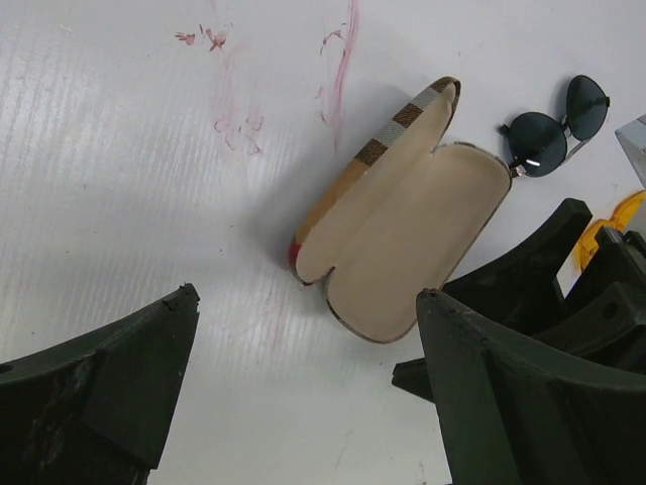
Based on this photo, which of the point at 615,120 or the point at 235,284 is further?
the point at 615,120

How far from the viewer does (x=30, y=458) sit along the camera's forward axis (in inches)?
2.58

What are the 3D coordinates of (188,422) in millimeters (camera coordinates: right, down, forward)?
(-81, 104, 232)

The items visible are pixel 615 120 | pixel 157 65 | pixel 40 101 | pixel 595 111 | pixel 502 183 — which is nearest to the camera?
pixel 40 101

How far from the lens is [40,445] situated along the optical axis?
0.220 ft

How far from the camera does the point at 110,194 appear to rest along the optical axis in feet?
0.642

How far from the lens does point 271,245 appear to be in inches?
9.53

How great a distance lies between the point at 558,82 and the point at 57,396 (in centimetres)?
42.9

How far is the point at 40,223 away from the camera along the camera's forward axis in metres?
0.183

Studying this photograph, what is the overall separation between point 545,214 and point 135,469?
389 millimetres

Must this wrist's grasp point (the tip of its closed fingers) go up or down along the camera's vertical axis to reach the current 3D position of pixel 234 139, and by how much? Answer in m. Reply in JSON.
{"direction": "up", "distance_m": 0.079}

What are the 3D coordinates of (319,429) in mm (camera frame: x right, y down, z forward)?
(-4, 130, 279)

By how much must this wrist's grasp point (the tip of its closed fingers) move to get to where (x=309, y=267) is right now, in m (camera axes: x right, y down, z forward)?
(-0.003, -0.007, 0.088)

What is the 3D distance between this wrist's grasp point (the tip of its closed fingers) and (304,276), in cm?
8.7

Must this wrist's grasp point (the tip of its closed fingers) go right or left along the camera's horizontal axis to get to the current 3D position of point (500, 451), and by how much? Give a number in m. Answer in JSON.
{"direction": "right", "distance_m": 0.043}

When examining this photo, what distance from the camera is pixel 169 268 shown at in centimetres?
21.5

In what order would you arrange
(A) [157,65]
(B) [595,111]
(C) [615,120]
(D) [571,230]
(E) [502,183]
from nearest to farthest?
(A) [157,65], (D) [571,230], (E) [502,183], (B) [595,111], (C) [615,120]

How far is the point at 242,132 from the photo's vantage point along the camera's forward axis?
22.4 cm

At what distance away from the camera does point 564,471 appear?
6.5 centimetres

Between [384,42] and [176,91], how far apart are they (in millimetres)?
142

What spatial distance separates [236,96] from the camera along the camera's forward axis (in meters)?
0.220

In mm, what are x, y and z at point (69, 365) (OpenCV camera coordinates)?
(-51, 23, 77)

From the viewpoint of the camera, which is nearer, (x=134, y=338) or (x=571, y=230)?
(x=134, y=338)

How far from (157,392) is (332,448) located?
0.210 meters

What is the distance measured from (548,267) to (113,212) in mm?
242

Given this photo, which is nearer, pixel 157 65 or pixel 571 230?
pixel 157 65

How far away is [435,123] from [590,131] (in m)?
0.209
